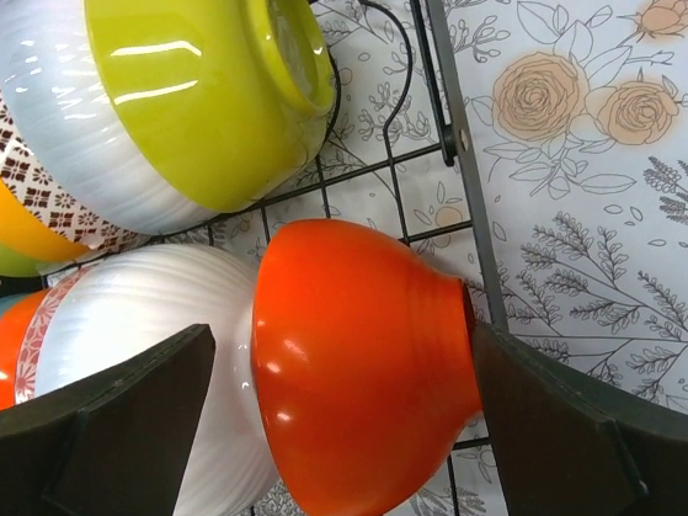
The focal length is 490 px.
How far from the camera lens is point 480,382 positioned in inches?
5.58

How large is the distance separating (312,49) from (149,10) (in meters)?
0.07

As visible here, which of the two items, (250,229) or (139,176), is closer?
(139,176)

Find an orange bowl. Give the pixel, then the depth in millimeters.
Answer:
[358, 378], 134 millimeters

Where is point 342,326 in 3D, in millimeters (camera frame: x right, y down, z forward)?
(0, 19, 135)

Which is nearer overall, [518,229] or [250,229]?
[518,229]

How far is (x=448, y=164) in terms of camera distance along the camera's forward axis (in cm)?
17.3

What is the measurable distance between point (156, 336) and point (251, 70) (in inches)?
3.73

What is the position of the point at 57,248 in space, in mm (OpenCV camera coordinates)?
(-132, -5, 222)

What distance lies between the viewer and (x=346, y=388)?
0.13 metres

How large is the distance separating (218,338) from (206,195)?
0.06 metres

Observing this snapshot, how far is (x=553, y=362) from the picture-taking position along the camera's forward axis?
0.11 meters

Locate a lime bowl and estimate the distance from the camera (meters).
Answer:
(198,95), 0.164 meters

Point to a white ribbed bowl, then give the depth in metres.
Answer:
(149, 298), 0.165 metres

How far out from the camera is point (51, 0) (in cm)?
16.5

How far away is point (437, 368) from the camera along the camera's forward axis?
0.14 m

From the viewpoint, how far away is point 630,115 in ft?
0.66

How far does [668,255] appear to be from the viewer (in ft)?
0.63

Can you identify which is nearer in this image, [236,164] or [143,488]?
[143,488]
